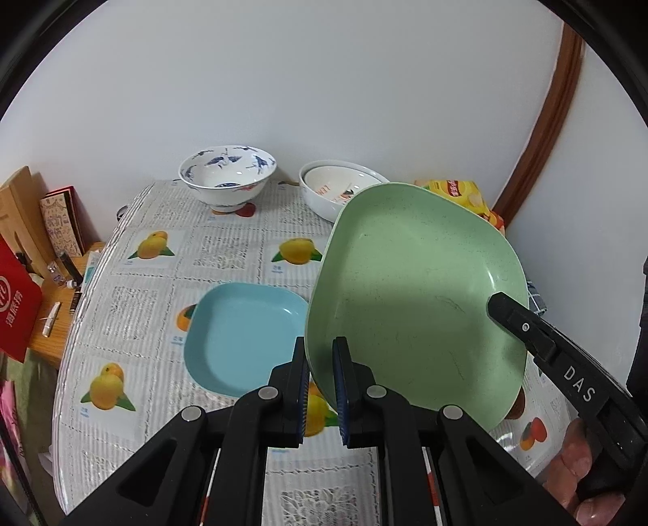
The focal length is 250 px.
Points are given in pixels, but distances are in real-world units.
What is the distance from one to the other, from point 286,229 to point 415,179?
0.373m

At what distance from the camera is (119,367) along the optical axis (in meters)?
0.220

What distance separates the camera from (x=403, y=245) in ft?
0.516

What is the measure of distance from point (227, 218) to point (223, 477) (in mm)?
432

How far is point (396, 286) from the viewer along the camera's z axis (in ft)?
0.482

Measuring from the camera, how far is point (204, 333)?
10.46 inches

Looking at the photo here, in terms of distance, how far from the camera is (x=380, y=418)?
0.222 ft

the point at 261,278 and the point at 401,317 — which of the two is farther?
the point at 261,278

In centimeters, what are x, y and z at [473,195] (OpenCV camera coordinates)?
(34.6, -19.6, 46.1)

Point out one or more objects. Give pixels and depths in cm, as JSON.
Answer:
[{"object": "green plate", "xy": [413, 291], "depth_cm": 14.7}]

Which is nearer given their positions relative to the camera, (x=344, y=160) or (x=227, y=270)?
(x=227, y=270)

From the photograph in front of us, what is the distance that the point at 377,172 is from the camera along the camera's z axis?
0.546m

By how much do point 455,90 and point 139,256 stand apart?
71.9 cm

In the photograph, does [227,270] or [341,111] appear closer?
[227,270]

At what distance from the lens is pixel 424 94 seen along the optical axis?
1.285 feet

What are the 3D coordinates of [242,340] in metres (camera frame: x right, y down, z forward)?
(-0.091, 0.069, 0.279)

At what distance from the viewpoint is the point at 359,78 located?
369mm

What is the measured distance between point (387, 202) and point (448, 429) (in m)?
0.137
